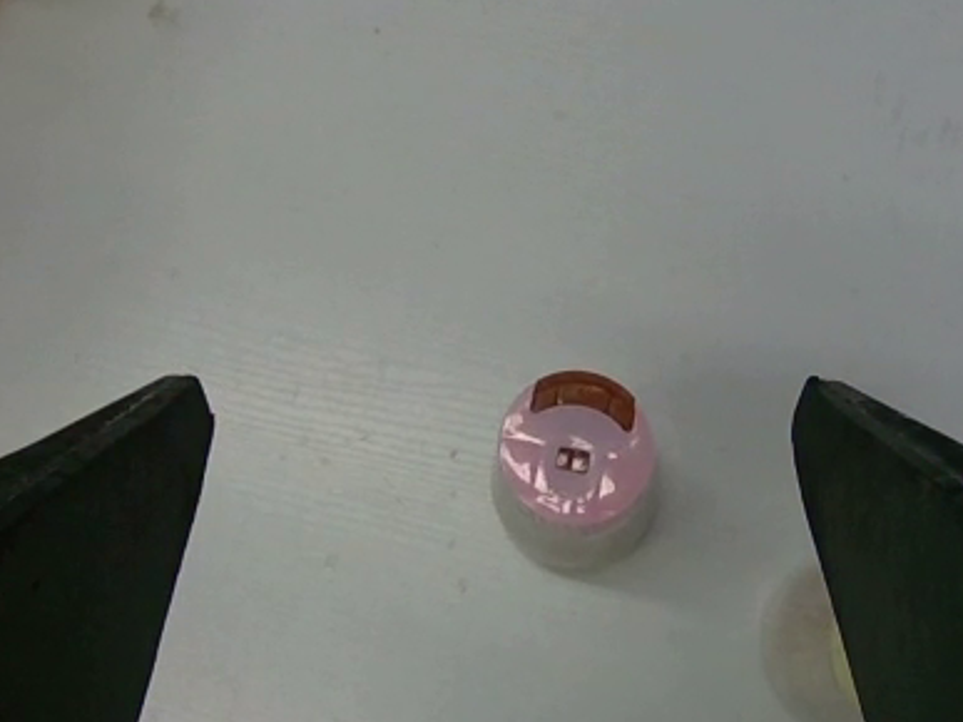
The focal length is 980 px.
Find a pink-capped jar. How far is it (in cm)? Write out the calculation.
Position in the image: (578, 456)
Opposite edges: (493, 471), (655, 471)
Size in the image = 655 − 493 = 162 px
True size ≈ 4.7 cm
Distance from the camera = focal length × true size ÷ size in the image = 980 × 4.7 ÷ 162 = 28.4 cm
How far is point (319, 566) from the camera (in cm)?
38.3
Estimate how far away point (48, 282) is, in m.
0.43
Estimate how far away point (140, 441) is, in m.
0.12
